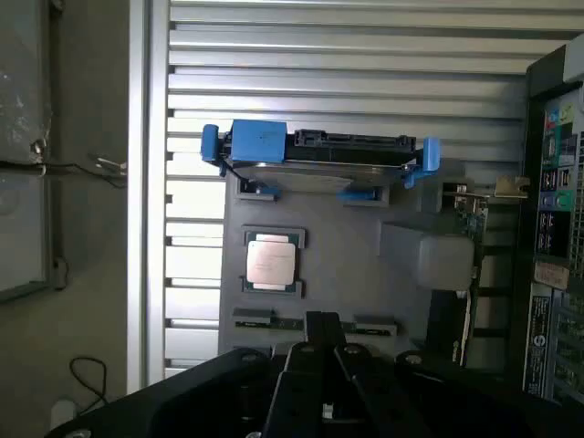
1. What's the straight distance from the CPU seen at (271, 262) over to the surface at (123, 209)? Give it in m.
Best guess: 1.02m.
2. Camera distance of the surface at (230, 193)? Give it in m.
Somewhere near 0.33m.
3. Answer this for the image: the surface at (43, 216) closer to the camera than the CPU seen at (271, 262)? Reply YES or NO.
NO
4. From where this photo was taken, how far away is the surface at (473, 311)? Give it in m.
0.25m, roughly.
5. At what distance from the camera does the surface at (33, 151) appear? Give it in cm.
Maybe 53cm.
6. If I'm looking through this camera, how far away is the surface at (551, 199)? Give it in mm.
I'd say 295mm.
